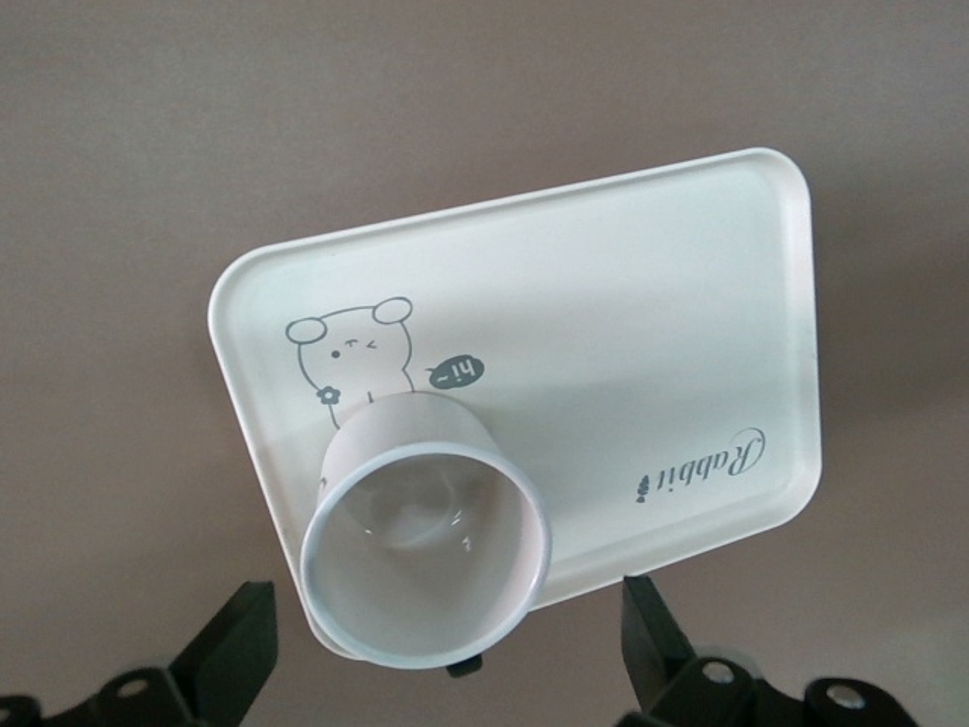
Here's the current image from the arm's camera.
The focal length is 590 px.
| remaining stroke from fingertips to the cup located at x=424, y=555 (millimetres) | 124 |
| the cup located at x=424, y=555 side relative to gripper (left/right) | left |
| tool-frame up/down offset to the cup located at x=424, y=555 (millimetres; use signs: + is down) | 41 |
